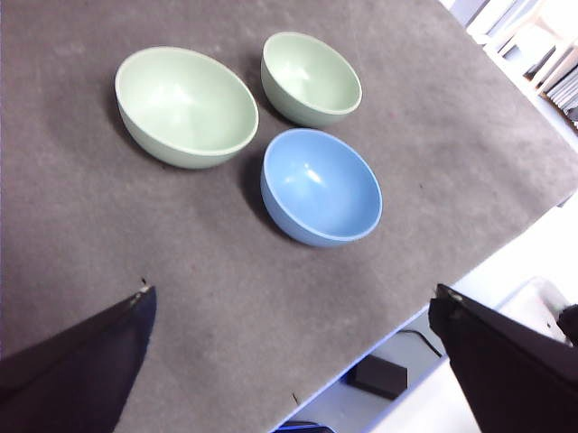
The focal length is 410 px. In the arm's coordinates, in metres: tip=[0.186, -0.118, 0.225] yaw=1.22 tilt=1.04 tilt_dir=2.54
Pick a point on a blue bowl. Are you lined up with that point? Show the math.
Blue bowl: pixel (320, 189)
Where the gripper would land if lowered vertically: (177, 423)
Offset right in the picture ≈ 0.121 m
Offset up in the picture ≈ 0.252 m
Picture right, in the arm's axes = (cos(yaw), sin(yaw)) = (cos(1.22), sin(1.22)) = (0.344, 0.939)
Picture up, in the arm's axes = (-sin(yaw), cos(yaw)) = (-0.939, 0.344)
Move = offset right * picture right + offset up * picture up = 0.121 * (0.344, 0.939) + 0.252 * (-0.939, 0.344) = (-0.195, 0.200) m
New position = tip + move = (0.186, -0.118) + (-0.195, 0.200) = (-0.009, 0.082) m
Distance to move = sqrt((-0.195)^2 + 0.200^2) = 0.279 m
Lined up (within 0.02 m)? 0.279 >= 0.02, so no
